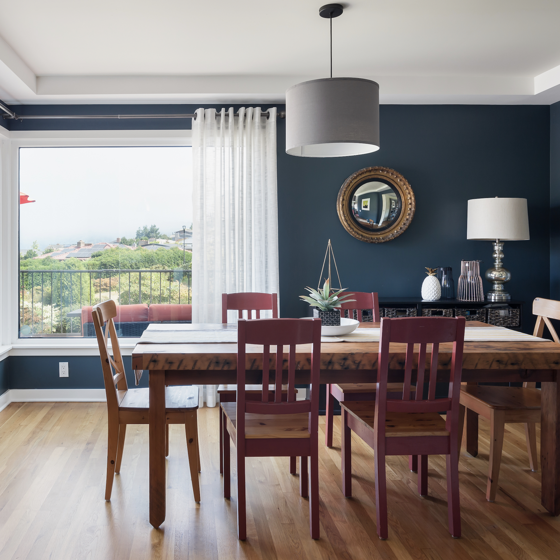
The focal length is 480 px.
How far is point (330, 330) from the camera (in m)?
2.61
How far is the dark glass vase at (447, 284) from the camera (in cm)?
413.7
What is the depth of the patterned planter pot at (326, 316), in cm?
262.5
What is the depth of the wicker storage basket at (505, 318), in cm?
381.6
